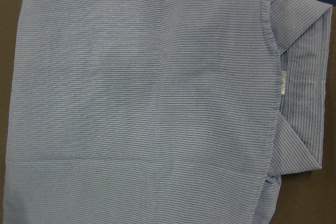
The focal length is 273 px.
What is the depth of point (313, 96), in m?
0.278
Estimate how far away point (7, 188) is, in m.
0.376
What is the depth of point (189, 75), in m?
0.308
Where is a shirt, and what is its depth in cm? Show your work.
Position in the image: (147, 116)
Opposite edges: (9, 110), (323, 110)
Size in pixels = 323 - 9 = 314 px
Physical size ≈ 38.4 cm
Distance from the camera = focal length · physical size / size in pixels = 273 · 38.4 / 314 = 33.4 cm
